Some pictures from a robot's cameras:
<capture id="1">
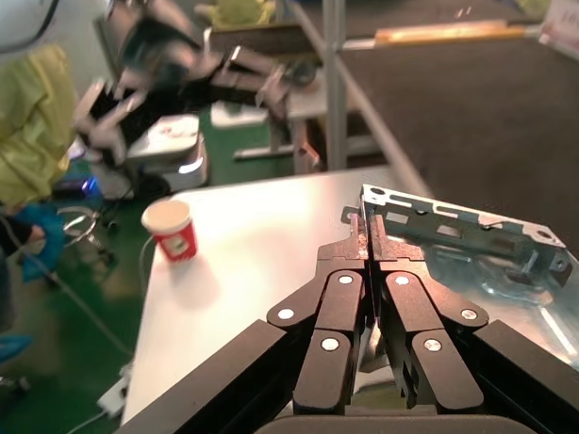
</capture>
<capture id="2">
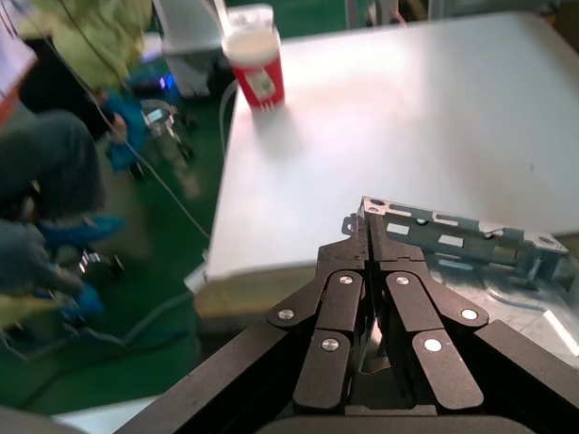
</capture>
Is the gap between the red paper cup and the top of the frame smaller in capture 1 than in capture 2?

No

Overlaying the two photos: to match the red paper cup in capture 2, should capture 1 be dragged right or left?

Right

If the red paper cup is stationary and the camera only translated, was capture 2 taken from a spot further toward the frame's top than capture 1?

No

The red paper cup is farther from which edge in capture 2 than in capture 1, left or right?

Left

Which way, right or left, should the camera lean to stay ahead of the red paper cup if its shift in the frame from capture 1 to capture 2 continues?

Right

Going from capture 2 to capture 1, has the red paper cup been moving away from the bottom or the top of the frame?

The top

